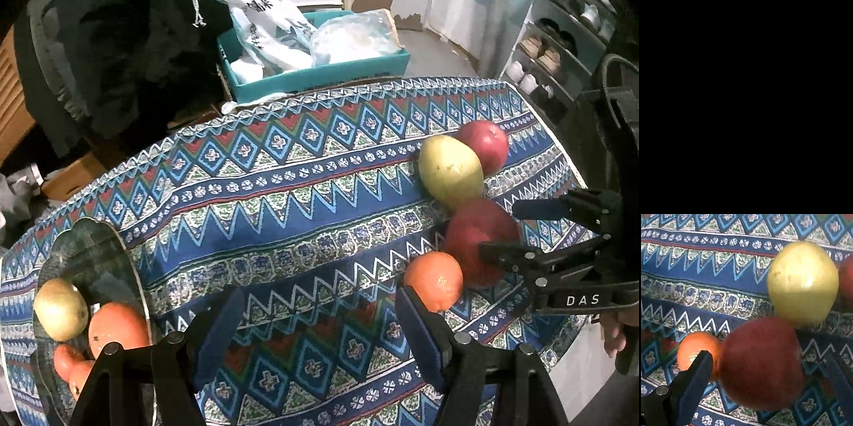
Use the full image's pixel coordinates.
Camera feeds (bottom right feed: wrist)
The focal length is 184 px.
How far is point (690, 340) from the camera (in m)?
0.15
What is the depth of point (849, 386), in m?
0.08
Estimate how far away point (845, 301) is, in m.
0.17
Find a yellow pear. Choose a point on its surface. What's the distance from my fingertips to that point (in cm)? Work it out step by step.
Where the fingertips would meet: at (770, 357), depth ~ 12.9 cm
Yellow pear: at (803, 283), depth ~ 13.8 cm
Forward = object depth - fingertip depth = 13.8 - 12.9 = 0.9 cm
Right of the fingertips ~ 2.5 cm
Down from the fingertips ~ -5.5 cm
Total distance = sqrt(forward**2 + right**2 + down**2) = sqrt(0.9**2 + 2.5**2 + (-5.5)**2) = 6.1 cm
